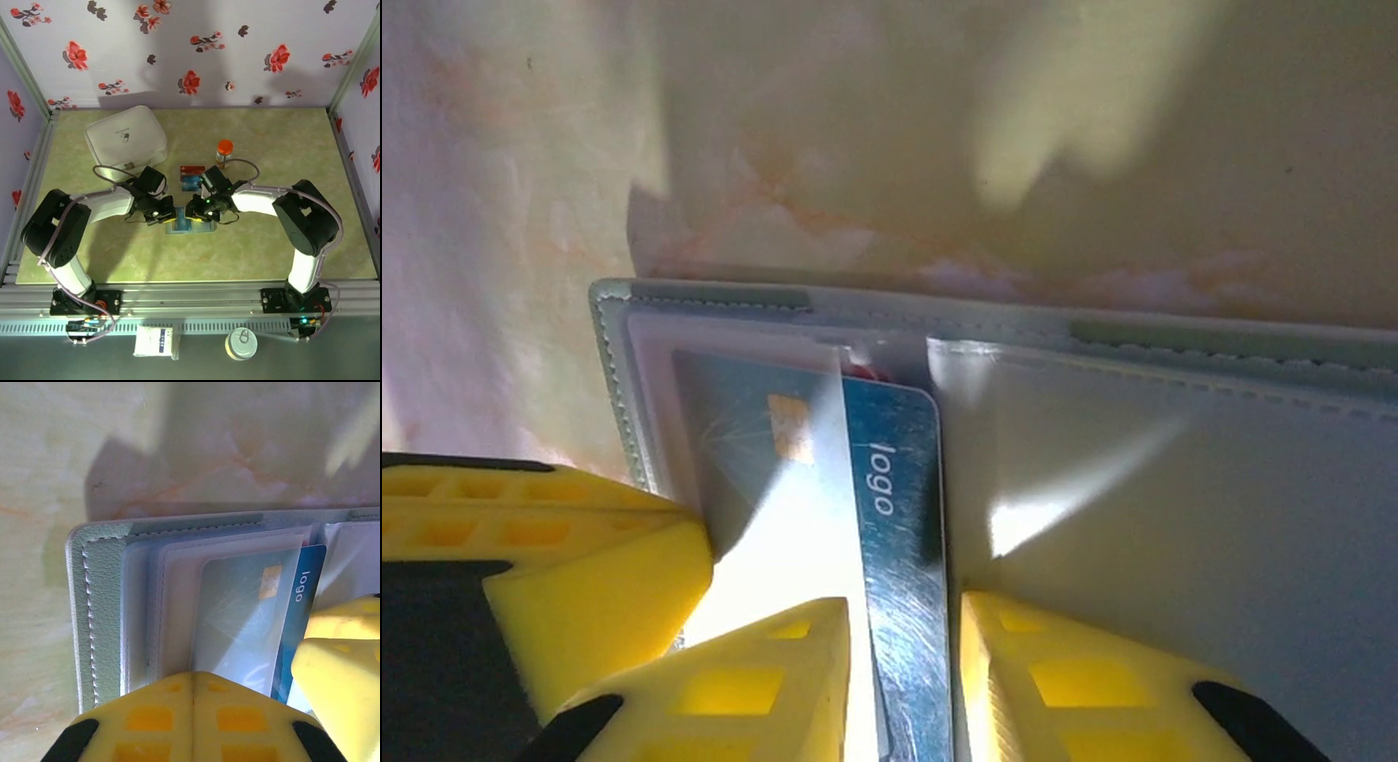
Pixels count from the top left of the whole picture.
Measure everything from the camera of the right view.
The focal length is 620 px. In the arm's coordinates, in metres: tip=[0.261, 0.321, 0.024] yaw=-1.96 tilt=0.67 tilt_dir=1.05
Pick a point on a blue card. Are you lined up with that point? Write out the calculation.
Blue card: pixel (897, 524)
Going straight down, the gripper lands at: (924, 606)
Offset right in the image ~ -0.004 m
Offset up in the image ~ 0.013 m
Image right, in the arm's axes = (cos(yaw), sin(yaw)) = (cos(-1.96), sin(-1.96)) = (-0.379, -0.925)
Image up, in the arm's axes = (-sin(yaw), cos(yaw)) = (0.925, -0.379)
Move = offset right * image right + offset up * image up = -0.004 * (-0.379, -0.925) + 0.013 * (0.925, -0.379) = (0.014, -0.001) m
Goal = tip + move = (0.261, 0.321) + (0.014, -0.001) = (0.275, 0.320) m
Distance to move = sqrt(0.014**2 + (-0.001)**2) = 0.014 m
Lined up (within 0.02 m)? 0.014 < 0.02, so yes
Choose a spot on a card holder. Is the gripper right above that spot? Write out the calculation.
Card holder: pixel (1176, 508)
Going straight down, the gripper lands at: (924, 606)
Offset right in the image ~ 0.032 m
Offset up in the image ~ 0.026 m
Image right, in the arm's axes = (cos(yaw), sin(yaw)) = (cos(-1.96), sin(-1.96)) = (-0.379, -0.925)
Image up, in the arm's axes = (-sin(yaw), cos(yaw)) = (0.925, -0.379)
Move = offset right * image right + offset up * image up = 0.032 * (-0.379, -0.925) + 0.026 * (0.925, -0.379) = (0.012, -0.039) m
Goal = tip + move = (0.261, 0.321) + (0.012, -0.039) = (0.273, 0.282) m
Distance to move = sqrt(0.012**2 + (-0.039)**2) = 0.041 m
Lined up (within 0.02 m)? 0.041 >= 0.02, so no
